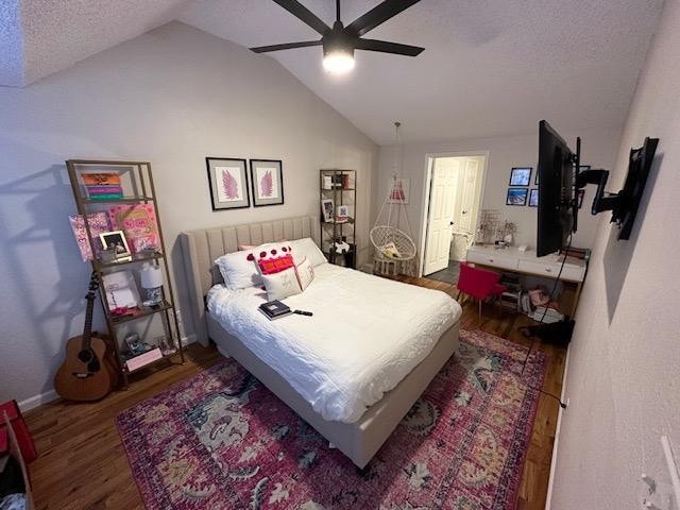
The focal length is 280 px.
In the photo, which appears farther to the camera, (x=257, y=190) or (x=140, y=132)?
(x=257, y=190)

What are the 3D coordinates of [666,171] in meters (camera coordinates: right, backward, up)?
(0.87, -0.75, 0.22)

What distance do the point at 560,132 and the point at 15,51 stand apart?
434 cm

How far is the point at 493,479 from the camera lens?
1.63 m

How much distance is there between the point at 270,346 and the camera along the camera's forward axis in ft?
6.32

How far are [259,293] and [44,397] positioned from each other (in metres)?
1.73

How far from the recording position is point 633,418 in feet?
1.81

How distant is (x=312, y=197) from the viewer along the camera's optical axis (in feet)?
12.2

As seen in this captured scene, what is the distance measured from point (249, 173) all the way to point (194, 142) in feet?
1.89

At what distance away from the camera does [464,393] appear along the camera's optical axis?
7.31 ft

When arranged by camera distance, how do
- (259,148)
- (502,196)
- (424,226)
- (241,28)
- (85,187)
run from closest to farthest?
(85,187) < (241,28) < (259,148) < (502,196) < (424,226)

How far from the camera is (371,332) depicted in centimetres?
188

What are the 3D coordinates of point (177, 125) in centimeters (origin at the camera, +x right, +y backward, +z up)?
(-140, -244, 111)

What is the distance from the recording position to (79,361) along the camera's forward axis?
2.09 meters

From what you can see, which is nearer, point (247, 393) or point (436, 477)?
point (436, 477)

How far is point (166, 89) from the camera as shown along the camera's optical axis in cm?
233

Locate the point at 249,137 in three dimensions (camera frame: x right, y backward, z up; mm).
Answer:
(-936, -2916, 1210)

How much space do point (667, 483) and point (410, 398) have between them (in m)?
1.67

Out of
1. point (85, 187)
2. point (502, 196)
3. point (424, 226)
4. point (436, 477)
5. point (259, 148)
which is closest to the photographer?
point (436, 477)

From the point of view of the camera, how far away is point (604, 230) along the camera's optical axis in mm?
2225

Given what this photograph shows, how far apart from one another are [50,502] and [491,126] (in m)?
4.70

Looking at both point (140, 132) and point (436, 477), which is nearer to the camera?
point (436, 477)

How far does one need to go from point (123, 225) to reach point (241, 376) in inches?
60.5
